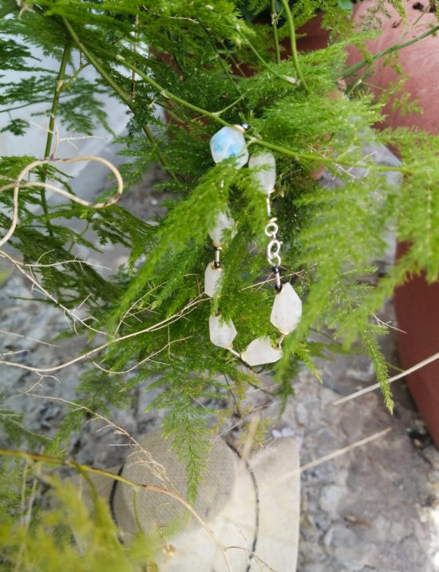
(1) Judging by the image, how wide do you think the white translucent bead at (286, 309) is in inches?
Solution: 0.4 inches.
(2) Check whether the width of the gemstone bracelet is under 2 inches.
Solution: Yes.
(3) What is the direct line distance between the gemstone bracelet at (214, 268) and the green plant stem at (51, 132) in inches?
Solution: 3.2 inches.
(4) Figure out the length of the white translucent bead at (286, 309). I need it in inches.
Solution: 0.8 inches.
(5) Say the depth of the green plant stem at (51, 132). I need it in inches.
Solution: 12.2 inches.
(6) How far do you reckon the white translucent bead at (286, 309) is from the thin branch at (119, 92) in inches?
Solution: 4.2 inches.
